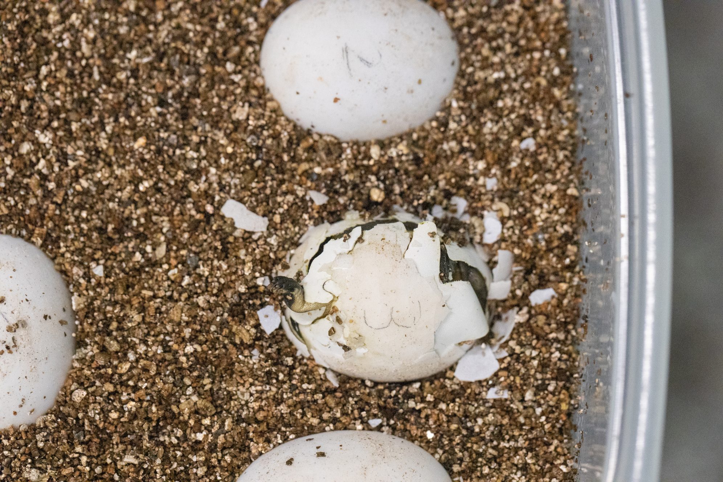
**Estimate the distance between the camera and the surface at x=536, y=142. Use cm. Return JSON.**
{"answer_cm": 20}

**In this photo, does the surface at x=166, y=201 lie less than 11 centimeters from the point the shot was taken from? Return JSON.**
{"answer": false}

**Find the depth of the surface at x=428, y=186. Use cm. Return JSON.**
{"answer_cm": 20}

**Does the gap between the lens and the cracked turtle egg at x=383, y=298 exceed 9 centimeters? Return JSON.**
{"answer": true}

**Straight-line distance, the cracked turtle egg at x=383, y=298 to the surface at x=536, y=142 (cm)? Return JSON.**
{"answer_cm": 7}

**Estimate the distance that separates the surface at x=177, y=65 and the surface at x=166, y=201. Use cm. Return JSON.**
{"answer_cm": 4}

